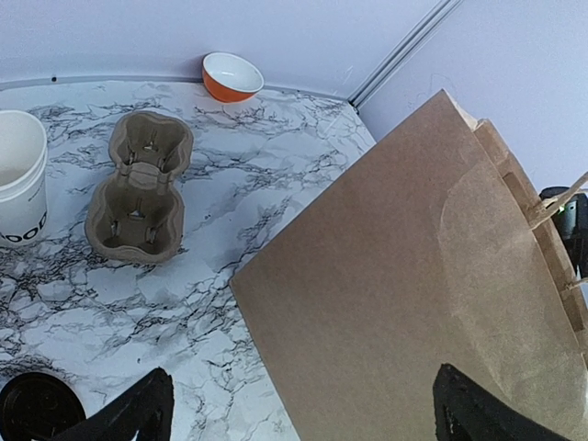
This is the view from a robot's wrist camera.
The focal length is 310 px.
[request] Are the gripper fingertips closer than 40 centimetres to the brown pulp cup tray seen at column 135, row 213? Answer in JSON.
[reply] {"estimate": true}
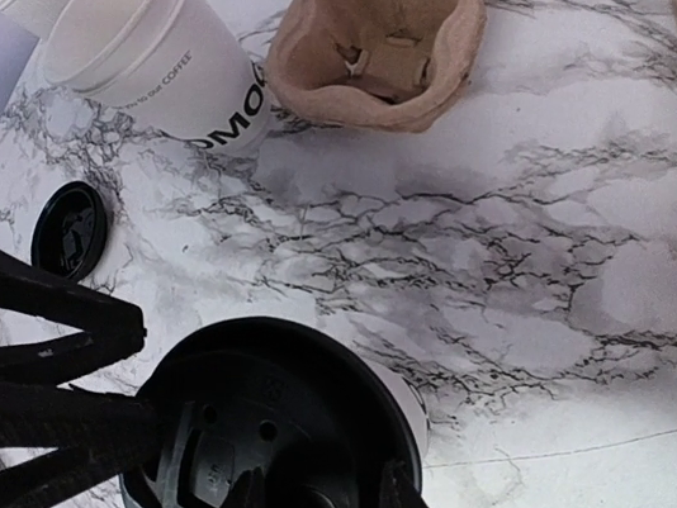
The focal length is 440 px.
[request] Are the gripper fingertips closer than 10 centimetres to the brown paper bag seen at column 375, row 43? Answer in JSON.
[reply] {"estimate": false}
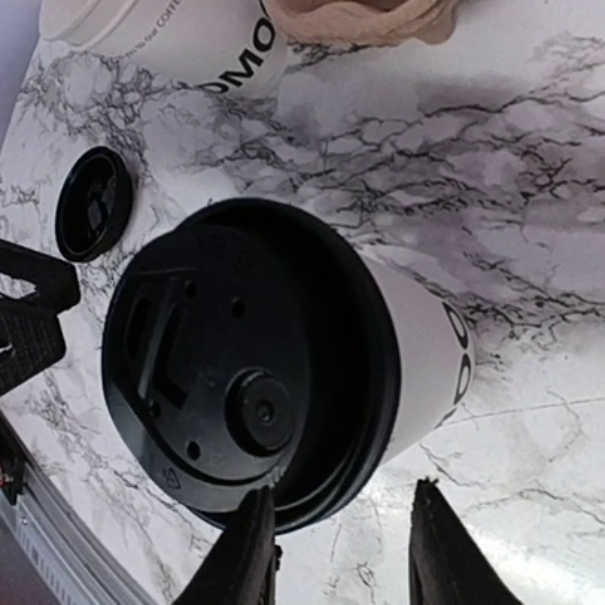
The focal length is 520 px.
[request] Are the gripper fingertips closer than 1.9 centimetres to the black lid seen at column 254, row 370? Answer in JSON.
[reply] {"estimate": false}
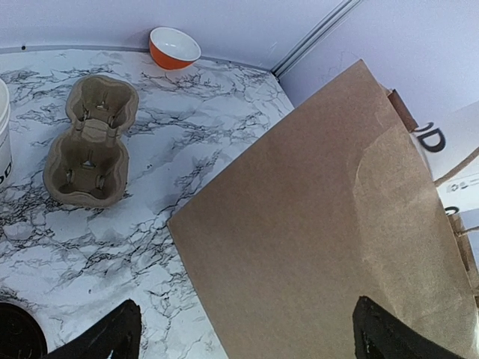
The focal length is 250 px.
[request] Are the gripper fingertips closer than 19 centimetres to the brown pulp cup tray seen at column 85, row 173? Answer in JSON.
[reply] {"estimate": false}
